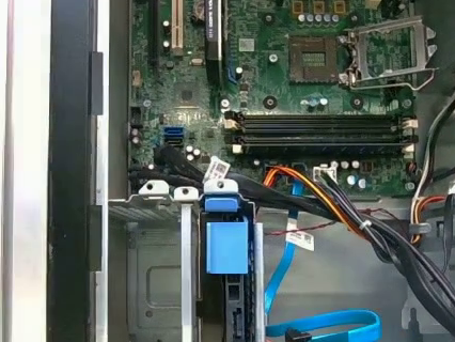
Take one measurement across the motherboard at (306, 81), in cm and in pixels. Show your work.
Physical span: about 23.2 cm
Endpoints: (131, 81), (406, 81)
Apparent span = 406 - 131 = 275 px
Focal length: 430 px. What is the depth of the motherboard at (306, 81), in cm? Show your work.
Depth = focal length * physical span / apparent span = 430 * 23.2 / 275 = 36.3 cm
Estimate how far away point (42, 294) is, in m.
0.368
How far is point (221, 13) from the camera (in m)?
0.298
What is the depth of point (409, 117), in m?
0.354
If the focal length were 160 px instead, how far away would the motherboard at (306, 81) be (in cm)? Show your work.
Depth = focal length * physical span / apparent span = 160 * 23.2 / 275 = 13.5 cm
